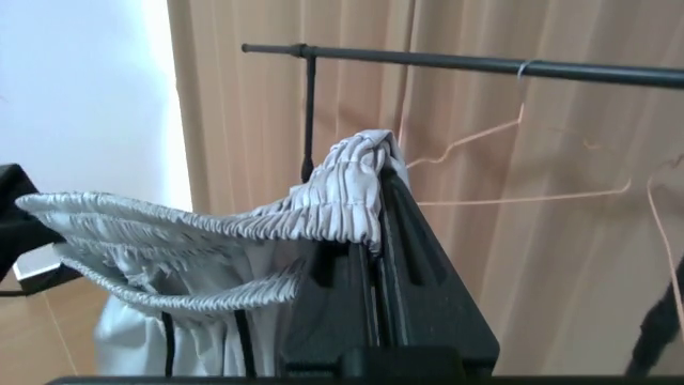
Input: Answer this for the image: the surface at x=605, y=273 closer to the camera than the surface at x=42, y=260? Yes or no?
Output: Yes
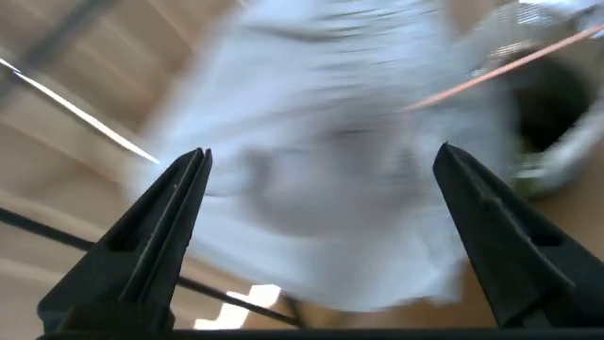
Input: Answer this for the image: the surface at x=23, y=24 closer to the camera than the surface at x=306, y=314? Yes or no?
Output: Yes
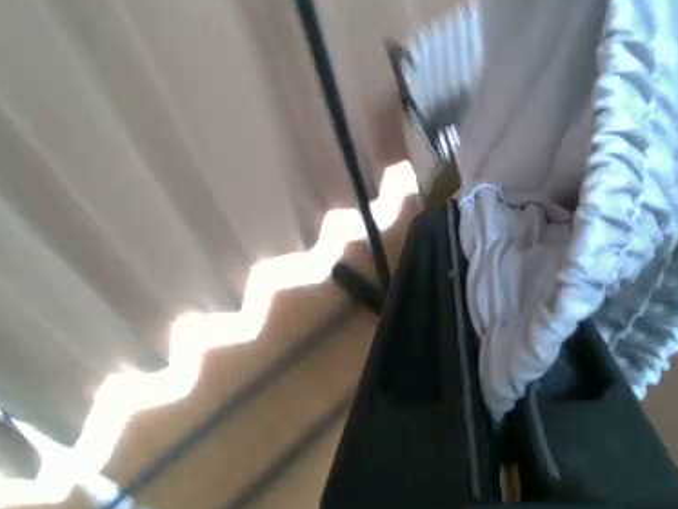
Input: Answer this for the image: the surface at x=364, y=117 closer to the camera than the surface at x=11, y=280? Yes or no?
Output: No
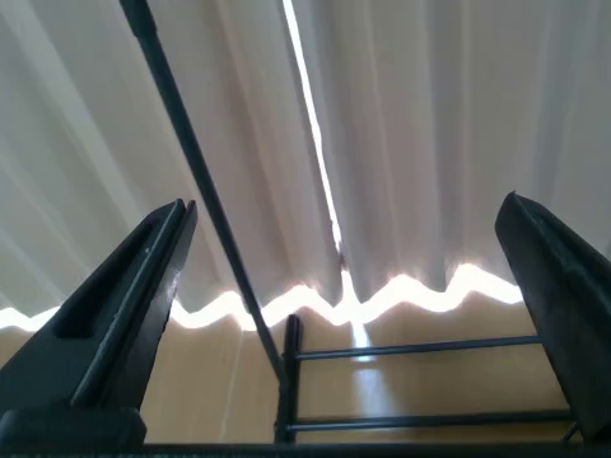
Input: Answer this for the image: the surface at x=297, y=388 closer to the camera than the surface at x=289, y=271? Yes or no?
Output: Yes
